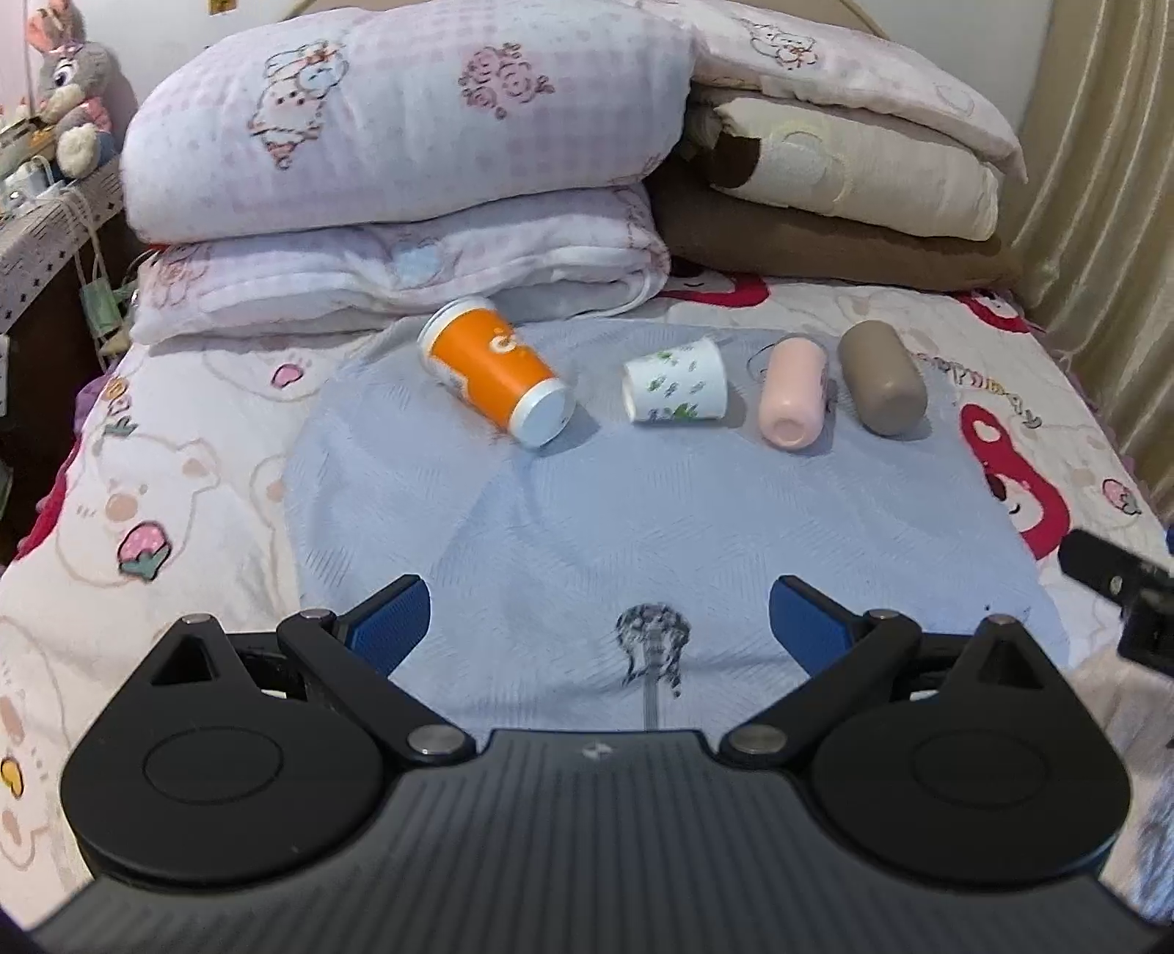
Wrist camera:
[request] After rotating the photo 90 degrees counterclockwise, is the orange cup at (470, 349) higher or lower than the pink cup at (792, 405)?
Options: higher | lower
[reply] lower
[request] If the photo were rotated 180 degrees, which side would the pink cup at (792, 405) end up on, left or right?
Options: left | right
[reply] left
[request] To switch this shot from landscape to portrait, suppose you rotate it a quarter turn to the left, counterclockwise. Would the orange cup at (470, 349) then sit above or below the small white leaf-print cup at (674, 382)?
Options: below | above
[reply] below
